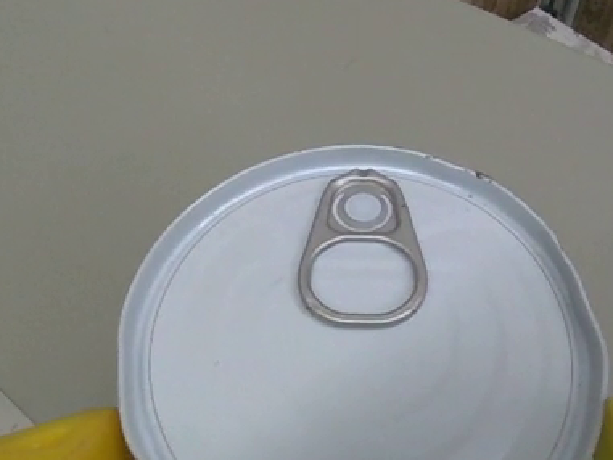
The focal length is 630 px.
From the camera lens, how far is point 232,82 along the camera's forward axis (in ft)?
0.73

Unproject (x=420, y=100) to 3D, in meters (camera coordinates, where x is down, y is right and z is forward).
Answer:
(-0.045, 0.040, 0.215)

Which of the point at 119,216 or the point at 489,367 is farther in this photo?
the point at 119,216

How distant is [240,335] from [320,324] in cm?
1.2

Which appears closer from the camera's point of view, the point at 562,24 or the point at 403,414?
the point at 403,414

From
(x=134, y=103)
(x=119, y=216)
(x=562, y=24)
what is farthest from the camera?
(x=562, y=24)

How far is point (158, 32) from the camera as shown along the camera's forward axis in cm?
24.1

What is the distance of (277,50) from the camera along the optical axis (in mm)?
233

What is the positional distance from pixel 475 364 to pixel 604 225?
0.11 meters

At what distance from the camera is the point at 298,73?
0.740ft

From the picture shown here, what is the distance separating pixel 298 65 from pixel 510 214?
5.50 inches

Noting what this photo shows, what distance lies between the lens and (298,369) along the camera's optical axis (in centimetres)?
9.3

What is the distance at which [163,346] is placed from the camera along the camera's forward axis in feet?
0.31

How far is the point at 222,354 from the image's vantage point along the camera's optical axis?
0.311 feet

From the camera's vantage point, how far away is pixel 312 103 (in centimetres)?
21.6

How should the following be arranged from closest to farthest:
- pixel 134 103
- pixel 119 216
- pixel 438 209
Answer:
1. pixel 438 209
2. pixel 119 216
3. pixel 134 103

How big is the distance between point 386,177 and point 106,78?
151mm

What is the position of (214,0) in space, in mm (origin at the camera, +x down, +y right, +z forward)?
(-93, -37, 252)

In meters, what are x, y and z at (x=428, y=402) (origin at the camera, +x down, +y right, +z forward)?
(0.025, 0.017, 0.089)

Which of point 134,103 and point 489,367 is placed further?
point 134,103

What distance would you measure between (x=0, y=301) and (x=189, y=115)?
0.270ft

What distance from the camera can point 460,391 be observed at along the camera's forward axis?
0.295ft
